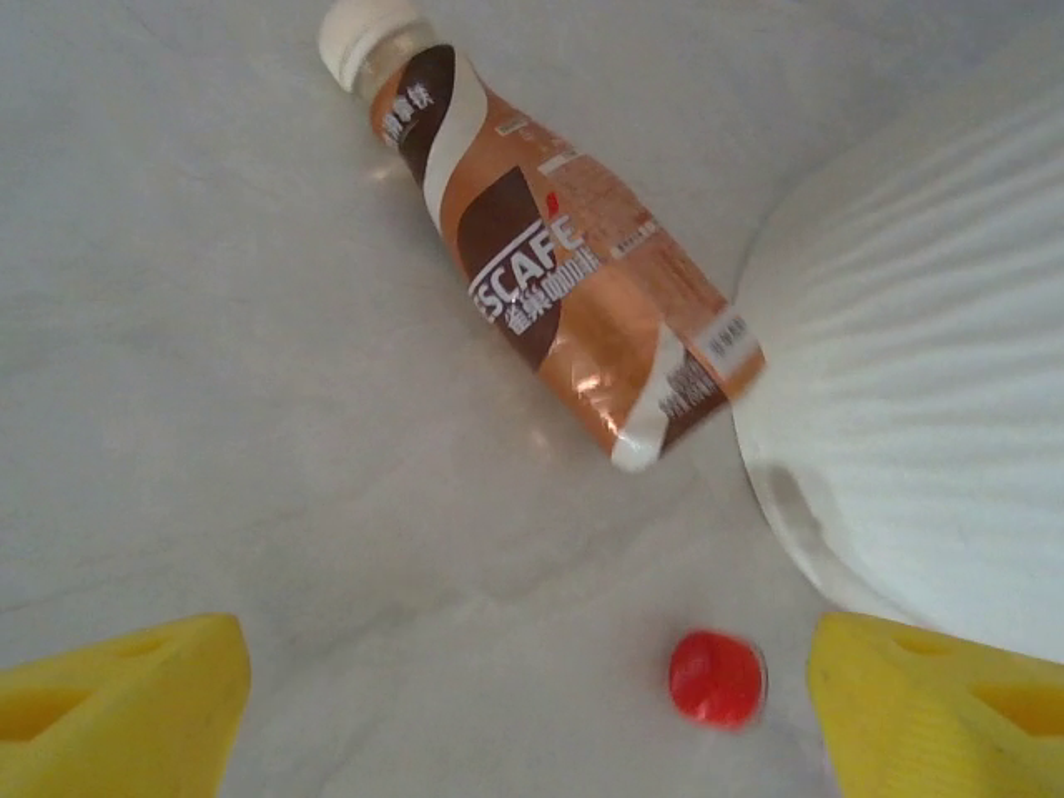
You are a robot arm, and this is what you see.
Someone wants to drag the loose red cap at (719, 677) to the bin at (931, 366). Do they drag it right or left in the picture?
right
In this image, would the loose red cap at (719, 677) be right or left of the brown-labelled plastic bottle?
right
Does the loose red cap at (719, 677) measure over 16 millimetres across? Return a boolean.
true
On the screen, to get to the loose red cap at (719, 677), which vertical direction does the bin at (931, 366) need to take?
down
